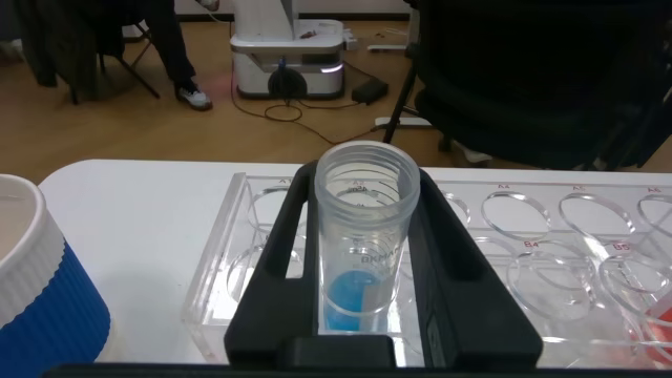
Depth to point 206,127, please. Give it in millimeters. Depth: 1635 millimeters.
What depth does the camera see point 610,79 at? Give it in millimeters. 596 millimeters.
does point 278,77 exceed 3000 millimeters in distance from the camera Nope.
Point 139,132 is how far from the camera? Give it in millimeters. Looks like 1610 millimeters.
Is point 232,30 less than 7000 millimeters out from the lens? Yep.
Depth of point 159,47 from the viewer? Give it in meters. Depth: 1.592 meters.
